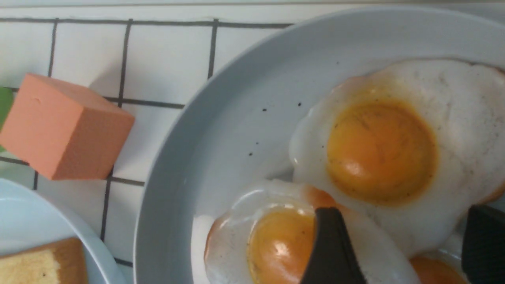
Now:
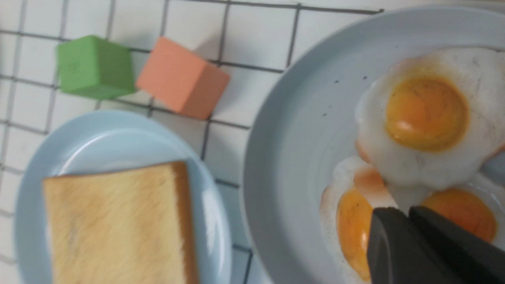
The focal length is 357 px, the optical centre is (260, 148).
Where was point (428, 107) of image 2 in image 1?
[380, 143]
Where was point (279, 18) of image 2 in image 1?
[192, 39]
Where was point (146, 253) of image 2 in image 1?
out of view
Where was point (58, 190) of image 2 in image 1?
out of view
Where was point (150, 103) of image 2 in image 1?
hidden
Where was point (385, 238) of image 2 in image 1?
on the gripper
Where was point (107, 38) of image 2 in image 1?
out of view
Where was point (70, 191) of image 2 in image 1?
out of view
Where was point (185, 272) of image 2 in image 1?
out of view
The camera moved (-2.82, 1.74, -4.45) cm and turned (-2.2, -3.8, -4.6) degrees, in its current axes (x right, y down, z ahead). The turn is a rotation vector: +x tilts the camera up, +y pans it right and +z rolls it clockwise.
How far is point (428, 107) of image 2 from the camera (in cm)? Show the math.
Same point in image 1: (380, 143)
Lens distortion: small
Without the rotation = (380, 143) rotated by (2.2, 3.8, 4.6) degrees = (408, 140)
Shift in y = 140 - 107 = 33 px
Pixels from centre = 140 - 148 = -8 px
Depth = (focal length * move down - pixels from centre * move ahead) / shift = (357 * 1.74 - (-8) * (-4.45)) / 33 = (621.18 - 35.6) / 33 = 585.58 / 33 = 17.7 cm
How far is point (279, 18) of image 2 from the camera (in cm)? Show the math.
Same point in image 1: (192, 39)
Lens distortion: small
Without the rotation = (192, 39) rotated by (2.2, 3.8, 4.6) degrees = (225, 21)
Shift in x = 225 - 279 = -54 px
Pixels from centre = 225 - 260 = -35 px
Depth = (focal length * move right - pixels from centre * move ahead) / shift = (357 * (-2.82) - (-35) * (-4.45)) / (-54) = (-1006.74 - 155.75) / (-54) = -1162.49 / (-54) = 21.5 cm
